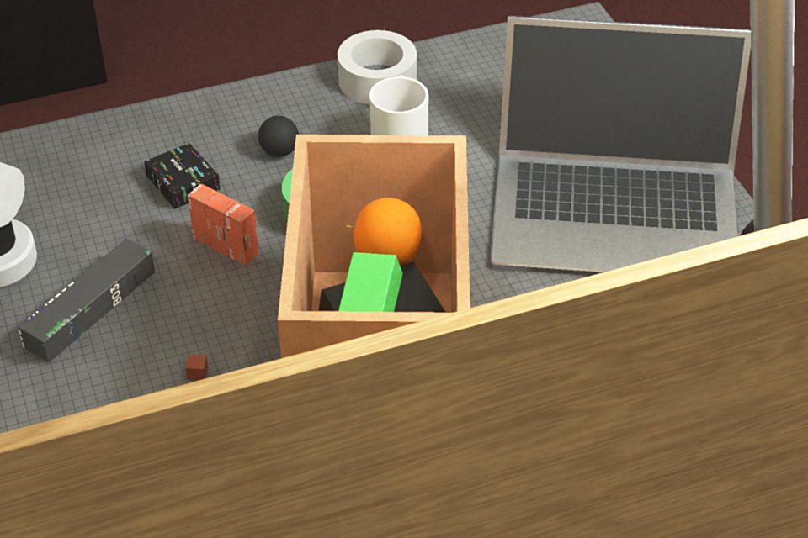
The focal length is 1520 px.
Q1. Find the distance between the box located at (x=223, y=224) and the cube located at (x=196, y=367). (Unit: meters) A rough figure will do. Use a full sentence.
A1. The cube located at (x=196, y=367) lies at a distance from the box located at (x=223, y=224) of about 0.2 metres.

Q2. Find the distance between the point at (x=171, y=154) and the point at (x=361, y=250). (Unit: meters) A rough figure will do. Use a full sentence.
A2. The point at (x=361, y=250) lies at a distance from the point at (x=171, y=154) of about 0.4 metres.

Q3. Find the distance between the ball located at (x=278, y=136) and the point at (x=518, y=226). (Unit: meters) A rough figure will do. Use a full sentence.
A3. The point at (x=518, y=226) lies at a distance from the ball located at (x=278, y=136) of about 0.4 metres.

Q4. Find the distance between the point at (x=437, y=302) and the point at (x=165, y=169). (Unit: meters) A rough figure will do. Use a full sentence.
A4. The point at (x=165, y=169) lies at a distance from the point at (x=437, y=302) of about 0.5 metres.

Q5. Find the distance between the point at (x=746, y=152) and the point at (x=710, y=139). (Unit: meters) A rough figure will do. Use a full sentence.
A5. The point at (x=710, y=139) lies at a distance from the point at (x=746, y=152) of about 1.5 metres.

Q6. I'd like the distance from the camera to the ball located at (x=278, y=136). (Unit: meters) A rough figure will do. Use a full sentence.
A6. The distance from the camera to the ball located at (x=278, y=136) comes out to 2.1 metres.

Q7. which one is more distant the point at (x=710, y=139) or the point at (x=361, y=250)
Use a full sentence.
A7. Checking the point at (x=710, y=139) against the point at (x=361, y=250), the farther from the camera turns out to be the point at (x=710, y=139).

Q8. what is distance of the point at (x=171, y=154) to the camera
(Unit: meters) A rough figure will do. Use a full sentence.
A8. From the viewpoint of this photo, the point at (x=171, y=154) is 2.1 metres away.

